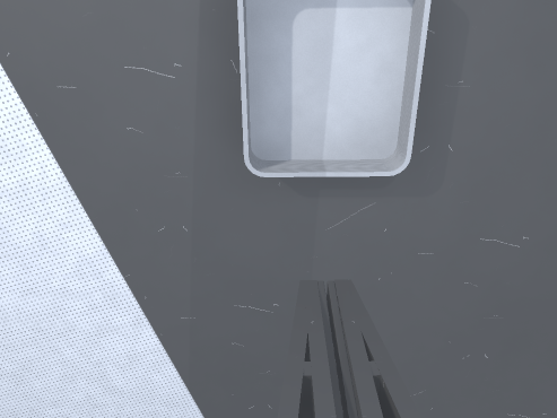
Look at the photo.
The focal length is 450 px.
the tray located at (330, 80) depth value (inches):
12.2
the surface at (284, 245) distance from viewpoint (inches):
14.6
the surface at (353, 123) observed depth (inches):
12.7
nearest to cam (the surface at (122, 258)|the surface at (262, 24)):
surface at (262, 24)
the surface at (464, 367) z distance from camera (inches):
16.9
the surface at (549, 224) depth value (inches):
14.3
